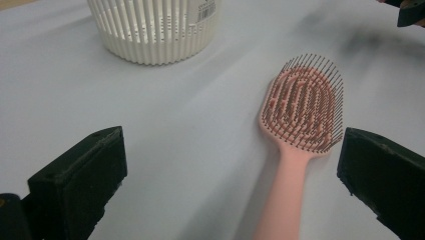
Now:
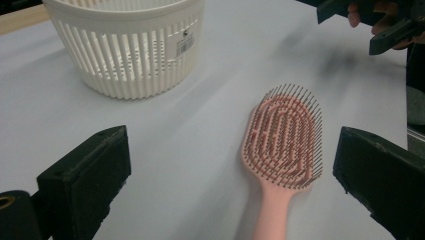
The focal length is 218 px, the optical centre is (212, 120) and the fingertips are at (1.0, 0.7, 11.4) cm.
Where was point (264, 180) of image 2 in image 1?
[282, 142]
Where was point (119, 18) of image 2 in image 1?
out of view
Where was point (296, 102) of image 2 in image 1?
[316, 73]
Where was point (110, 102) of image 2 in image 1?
[131, 67]
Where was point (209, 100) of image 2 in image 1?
[228, 70]
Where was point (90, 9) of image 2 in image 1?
out of view
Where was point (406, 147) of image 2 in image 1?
out of view
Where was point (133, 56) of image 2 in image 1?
[157, 20]
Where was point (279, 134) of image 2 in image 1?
[298, 103]
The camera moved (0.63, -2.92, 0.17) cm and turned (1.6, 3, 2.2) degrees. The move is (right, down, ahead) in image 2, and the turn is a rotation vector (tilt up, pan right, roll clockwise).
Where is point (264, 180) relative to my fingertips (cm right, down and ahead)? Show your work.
Same point in image 1: (282, 142)
Lens distortion: small
With the camera's turn undone = (282, 142) rotated by (-1.6, -3, -2.2) degrees = (271, 145)
Parallax in y = 145 − 180 = -35 px
Pixels from centre = 145 − 120 = 25 px
Depth = (focal length × move down − pixels from centre × move ahead) / parallax = (218 × (-2.92) − 25 × 0.17) / (-35) = (-636.56 − 4.25) / (-35) = -640.81 / (-35) = 18.3 cm
Right of the camera = (x − centre x) × depth / focal length = (264 − 212) × 18.3 / 218 = 4.4 cm
Down from the camera = (y − centre y) × depth / focal length = (180 − 120) × 18.3 / 218 = 5.0 cm
Offset = (right, down, depth) − fingertips = (4.4, 5.0, 18.3) − (1.0, 0.7, 11.4) = (3.4, 4.3, 6.9) cm
Would closing now pinch that exact spot? no
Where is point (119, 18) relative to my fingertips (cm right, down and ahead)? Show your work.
Same point in image 1: out of view, so can't triangulate
Depth ≈ 16.4 cm
Right of the camera = (x − centre x) × depth / focal length = (119 − 212) × 16.4 / 218 = -7.0 cm
Down from the camera = (y − centre y) × depth / focal length = (18 − 120) × 16.4 / 218 = -7.7 cm
Offset = (right, down, depth) − fingertips = (-7.0, -7.7, 16.4) − (1.0, 0.7, 11.4) = (-8.0, -8.4, 5.0) cm
Would closing now pinch that exact spot? no
